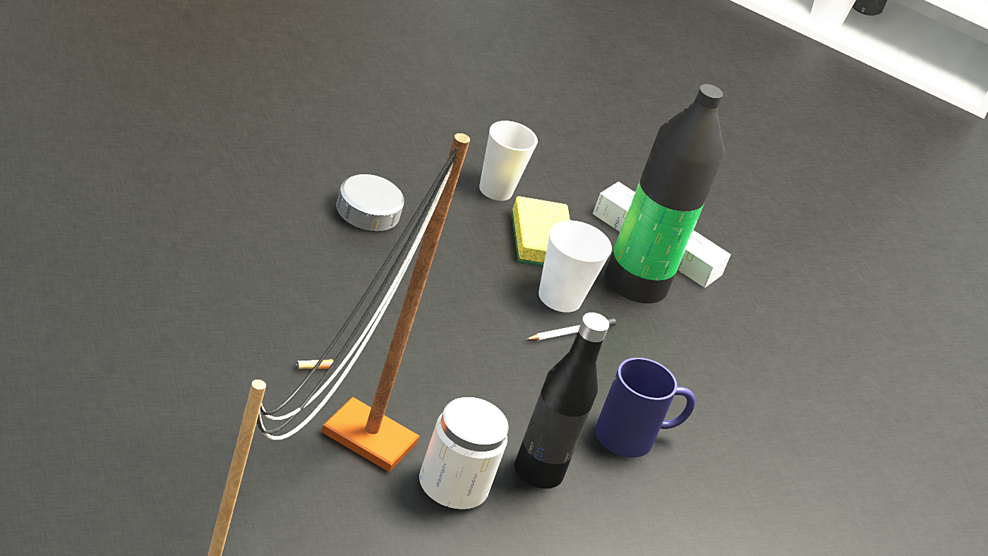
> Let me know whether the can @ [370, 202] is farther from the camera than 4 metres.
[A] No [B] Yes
[A]
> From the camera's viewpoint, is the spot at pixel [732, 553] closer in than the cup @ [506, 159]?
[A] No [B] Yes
[B]
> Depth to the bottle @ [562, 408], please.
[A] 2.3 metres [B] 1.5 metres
[A]
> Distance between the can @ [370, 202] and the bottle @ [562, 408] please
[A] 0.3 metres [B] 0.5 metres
[B]
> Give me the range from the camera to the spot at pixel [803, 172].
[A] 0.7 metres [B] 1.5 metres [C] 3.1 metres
[C]
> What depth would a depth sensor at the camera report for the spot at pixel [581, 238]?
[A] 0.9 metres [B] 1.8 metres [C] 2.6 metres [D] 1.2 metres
[C]
